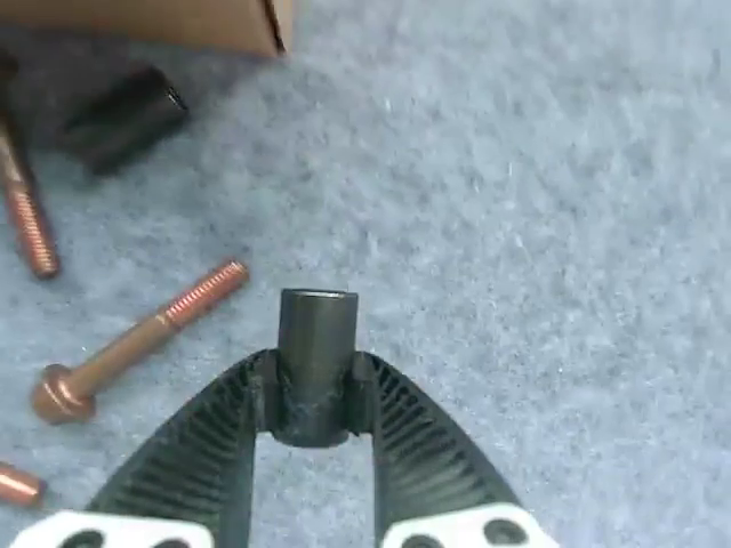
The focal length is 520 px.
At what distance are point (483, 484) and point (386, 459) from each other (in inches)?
0.65

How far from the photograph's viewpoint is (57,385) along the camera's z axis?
156 mm

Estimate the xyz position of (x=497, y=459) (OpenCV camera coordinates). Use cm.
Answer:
(4.6, 6.3, 16.9)

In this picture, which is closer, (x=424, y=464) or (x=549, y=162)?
(x=424, y=464)

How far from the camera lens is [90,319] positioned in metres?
0.168

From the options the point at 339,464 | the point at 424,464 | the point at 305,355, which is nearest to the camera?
the point at 424,464

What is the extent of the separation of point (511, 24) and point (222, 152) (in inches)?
4.04

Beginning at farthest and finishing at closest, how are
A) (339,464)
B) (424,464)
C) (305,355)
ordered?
(339,464) → (305,355) → (424,464)

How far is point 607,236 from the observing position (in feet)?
0.555

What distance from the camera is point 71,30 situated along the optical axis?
0.544 ft

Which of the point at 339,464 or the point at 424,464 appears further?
the point at 339,464

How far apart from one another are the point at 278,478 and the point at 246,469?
8.2 cm

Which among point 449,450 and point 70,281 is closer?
point 449,450

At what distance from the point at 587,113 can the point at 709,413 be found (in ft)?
0.346

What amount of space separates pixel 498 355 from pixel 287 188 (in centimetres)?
8.8

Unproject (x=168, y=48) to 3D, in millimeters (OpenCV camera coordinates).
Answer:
(-61, -70, 168)

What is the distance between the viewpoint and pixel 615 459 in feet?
0.554

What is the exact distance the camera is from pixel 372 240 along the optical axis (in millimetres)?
169

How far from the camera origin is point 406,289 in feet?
0.554

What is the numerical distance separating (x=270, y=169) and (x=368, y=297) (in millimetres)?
52

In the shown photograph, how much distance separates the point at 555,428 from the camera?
169mm

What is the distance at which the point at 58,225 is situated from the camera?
16.8cm

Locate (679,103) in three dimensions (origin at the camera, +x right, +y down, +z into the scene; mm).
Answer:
(105, -53, 170)
